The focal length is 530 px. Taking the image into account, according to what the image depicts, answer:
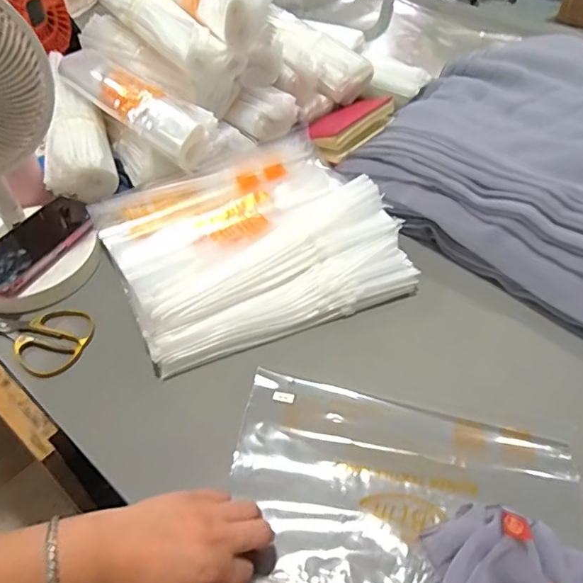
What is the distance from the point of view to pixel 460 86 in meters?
0.820

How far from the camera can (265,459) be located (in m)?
0.473

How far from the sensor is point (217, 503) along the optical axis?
397 millimetres

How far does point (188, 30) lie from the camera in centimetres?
64.4

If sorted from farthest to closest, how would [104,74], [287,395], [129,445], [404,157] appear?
1. [104,74]
2. [404,157]
3. [129,445]
4. [287,395]

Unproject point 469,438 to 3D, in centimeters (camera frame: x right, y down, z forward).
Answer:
(16.2, 13.4, 48.4)

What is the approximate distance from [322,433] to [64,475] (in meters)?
0.263

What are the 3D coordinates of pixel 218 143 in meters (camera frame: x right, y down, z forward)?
(-0.097, -0.197, 0.707)

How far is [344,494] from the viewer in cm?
45.5

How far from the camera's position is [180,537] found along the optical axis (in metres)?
0.367

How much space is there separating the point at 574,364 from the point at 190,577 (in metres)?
0.453

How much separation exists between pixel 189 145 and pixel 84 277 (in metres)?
0.211

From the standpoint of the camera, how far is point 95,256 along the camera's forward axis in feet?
2.113

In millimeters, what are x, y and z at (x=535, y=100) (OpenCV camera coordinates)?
(352, -274, 774)

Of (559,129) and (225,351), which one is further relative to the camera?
(559,129)

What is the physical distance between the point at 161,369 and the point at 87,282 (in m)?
0.177

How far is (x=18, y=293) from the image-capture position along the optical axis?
1.933 ft

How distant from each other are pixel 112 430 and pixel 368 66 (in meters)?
0.635

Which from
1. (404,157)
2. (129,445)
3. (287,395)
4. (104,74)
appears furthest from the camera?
(104,74)

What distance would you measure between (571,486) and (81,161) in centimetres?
64.5

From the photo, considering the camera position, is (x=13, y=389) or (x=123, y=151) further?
(x=123, y=151)

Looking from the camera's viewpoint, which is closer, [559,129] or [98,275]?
[98,275]

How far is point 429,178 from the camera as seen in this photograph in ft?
2.155
